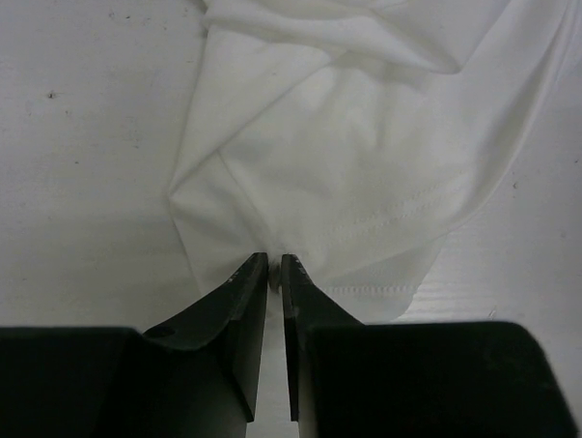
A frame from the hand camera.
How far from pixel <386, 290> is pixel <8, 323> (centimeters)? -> 15.8 centimeters.
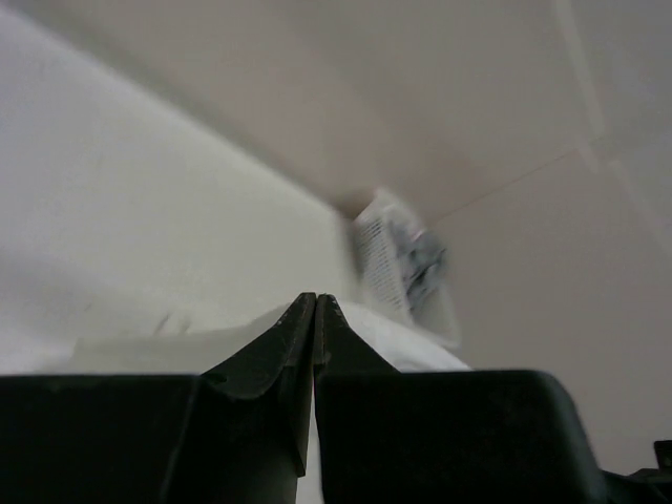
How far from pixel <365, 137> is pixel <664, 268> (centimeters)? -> 58.9 centimeters.
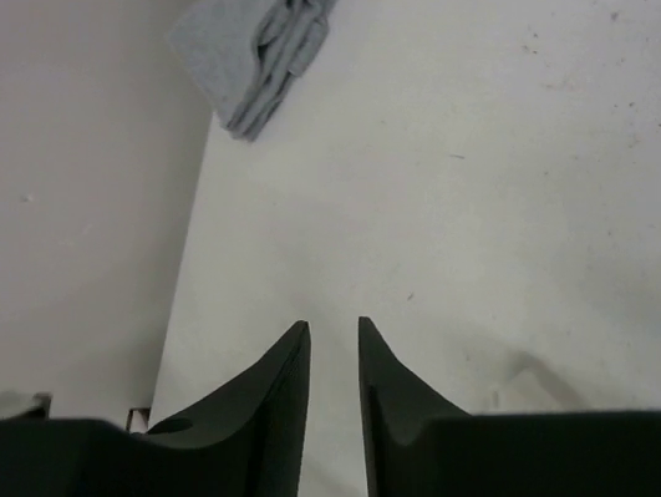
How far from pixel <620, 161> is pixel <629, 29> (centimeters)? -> 5.8 centimeters.
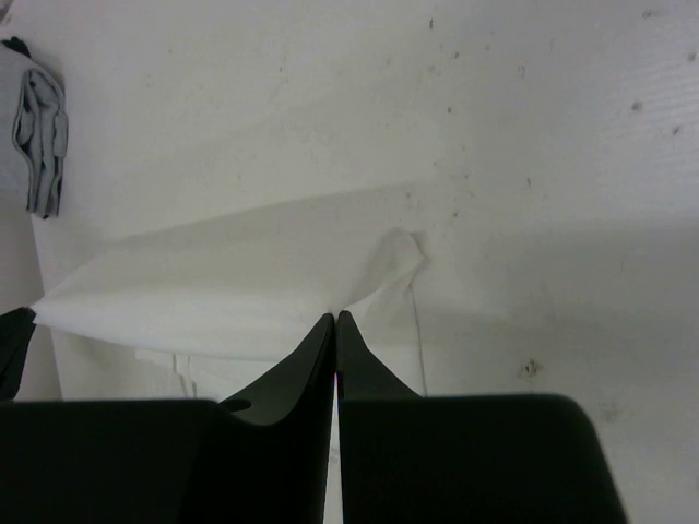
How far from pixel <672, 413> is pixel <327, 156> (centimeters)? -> 19.5 centimeters.
